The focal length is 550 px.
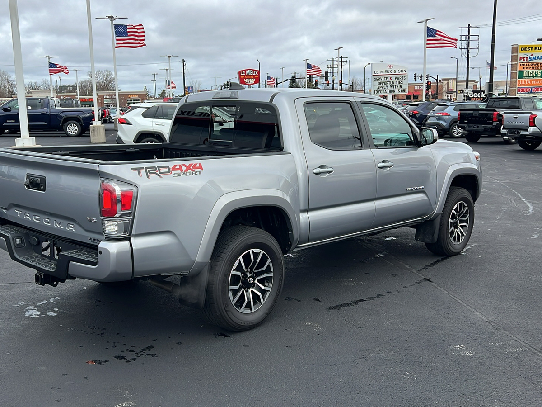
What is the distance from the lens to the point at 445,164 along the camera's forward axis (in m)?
6.33

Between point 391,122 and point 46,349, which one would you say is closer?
point 46,349

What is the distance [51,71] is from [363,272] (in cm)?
4138

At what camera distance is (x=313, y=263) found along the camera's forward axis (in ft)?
20.9

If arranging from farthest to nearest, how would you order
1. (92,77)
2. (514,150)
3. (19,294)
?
1. (92,77)
2. (514,150)
3. (19,294)

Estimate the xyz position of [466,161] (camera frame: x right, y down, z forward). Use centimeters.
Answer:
(229, -49, 663)

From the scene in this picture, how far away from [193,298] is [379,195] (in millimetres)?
2348

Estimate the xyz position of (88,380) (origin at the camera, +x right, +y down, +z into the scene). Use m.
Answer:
(-1.20, 1.17, 3.57)

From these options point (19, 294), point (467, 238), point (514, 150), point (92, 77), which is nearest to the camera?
point (19, 294)

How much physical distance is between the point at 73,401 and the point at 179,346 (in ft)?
3.22

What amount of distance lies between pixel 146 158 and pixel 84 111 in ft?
71.9

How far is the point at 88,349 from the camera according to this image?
4044 millimetres

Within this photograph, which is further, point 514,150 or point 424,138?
point 514,150

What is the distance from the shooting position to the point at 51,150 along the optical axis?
201 inches

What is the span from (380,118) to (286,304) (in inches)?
86.6

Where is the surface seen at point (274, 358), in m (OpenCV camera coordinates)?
(0.03, 1.11, 3.97)

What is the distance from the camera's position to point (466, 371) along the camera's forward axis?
3803mm

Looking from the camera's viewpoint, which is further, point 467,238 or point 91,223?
point 467,238

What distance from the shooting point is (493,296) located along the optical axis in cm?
531

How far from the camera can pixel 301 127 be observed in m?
4.90

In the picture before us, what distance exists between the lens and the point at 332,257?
6.58 metres

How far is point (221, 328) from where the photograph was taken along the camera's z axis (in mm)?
4398

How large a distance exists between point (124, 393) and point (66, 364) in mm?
643
